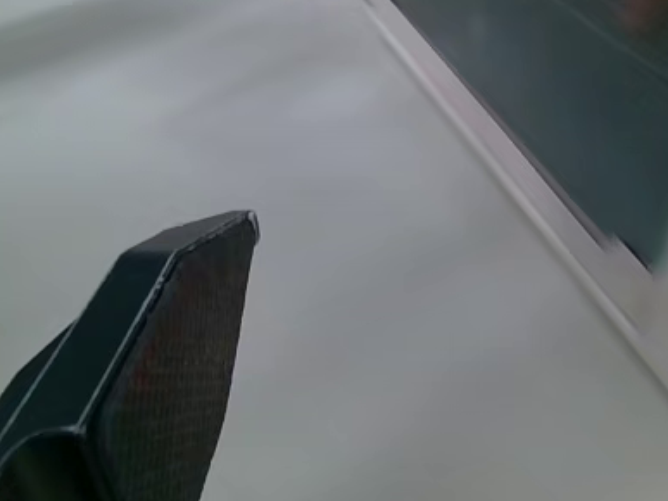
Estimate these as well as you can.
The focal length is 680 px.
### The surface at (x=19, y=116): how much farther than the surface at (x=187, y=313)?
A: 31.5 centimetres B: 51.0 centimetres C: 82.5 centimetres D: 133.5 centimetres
A

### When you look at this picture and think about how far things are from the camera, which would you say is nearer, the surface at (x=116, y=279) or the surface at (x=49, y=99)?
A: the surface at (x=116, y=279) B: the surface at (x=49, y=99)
A

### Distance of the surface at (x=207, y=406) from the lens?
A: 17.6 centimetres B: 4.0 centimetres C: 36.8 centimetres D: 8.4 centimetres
D

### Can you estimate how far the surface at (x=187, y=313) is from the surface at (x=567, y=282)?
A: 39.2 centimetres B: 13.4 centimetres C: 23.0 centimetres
C

